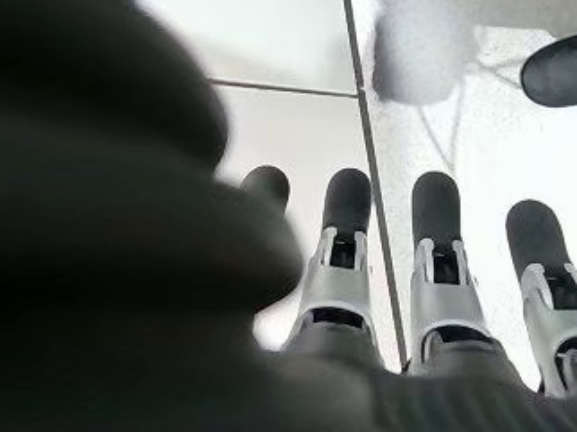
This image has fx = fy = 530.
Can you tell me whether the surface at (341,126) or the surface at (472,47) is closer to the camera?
the surface at (341,126)
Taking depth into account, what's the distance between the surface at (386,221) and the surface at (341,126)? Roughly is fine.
15 cm
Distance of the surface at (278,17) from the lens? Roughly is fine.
36 cm
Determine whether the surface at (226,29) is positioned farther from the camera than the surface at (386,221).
no
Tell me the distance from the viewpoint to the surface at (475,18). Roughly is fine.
50 cm
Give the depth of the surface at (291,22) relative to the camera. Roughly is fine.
38 cm
